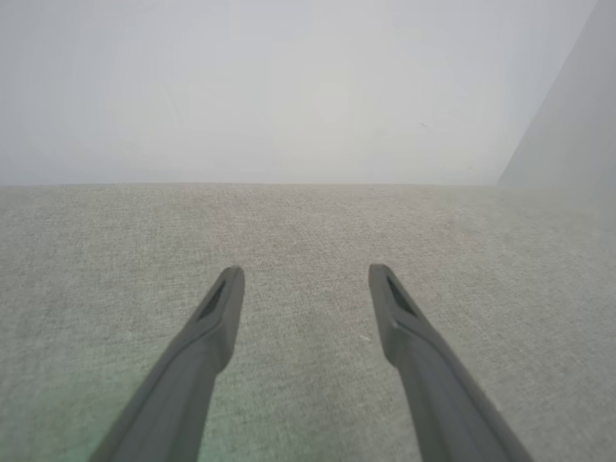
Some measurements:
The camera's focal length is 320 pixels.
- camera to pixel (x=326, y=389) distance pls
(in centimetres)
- 12.2 cm
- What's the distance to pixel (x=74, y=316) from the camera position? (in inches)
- 5.2 in
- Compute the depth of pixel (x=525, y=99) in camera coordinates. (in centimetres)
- 54.6 cm
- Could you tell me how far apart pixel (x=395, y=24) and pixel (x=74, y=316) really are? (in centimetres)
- 44.2 cm
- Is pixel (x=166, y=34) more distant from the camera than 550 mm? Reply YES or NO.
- NO
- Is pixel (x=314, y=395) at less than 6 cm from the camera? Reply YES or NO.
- NO
